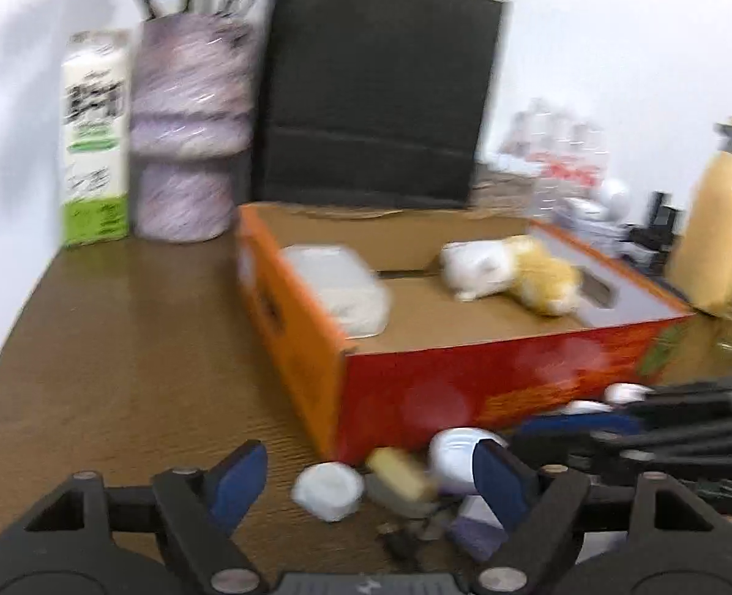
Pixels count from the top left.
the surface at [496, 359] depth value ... 22 cm
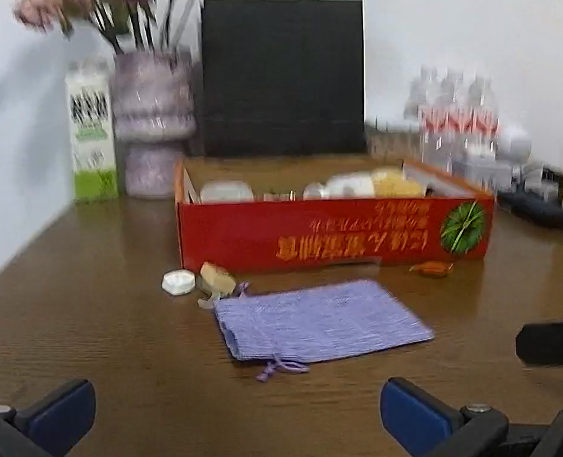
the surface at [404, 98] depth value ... 81 cm
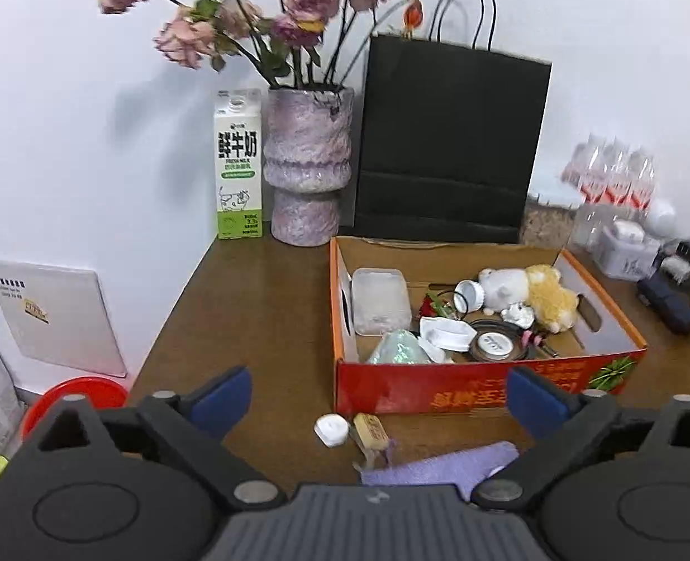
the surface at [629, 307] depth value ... 54 cm
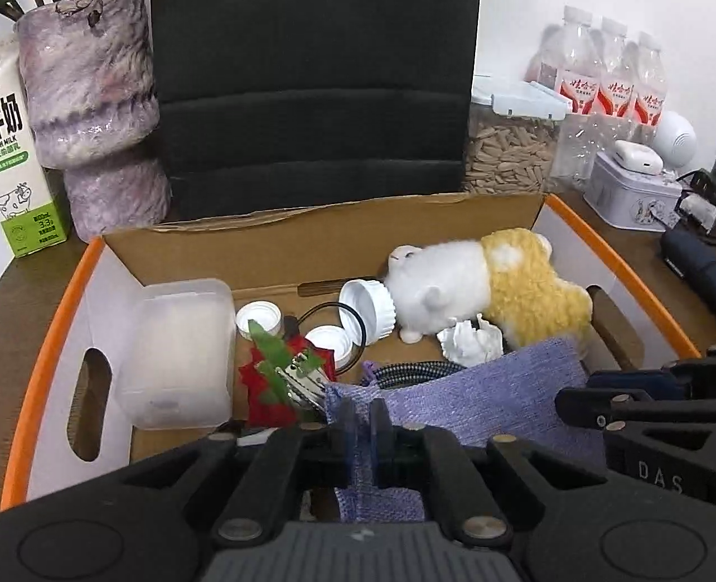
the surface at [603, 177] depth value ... 40 cm
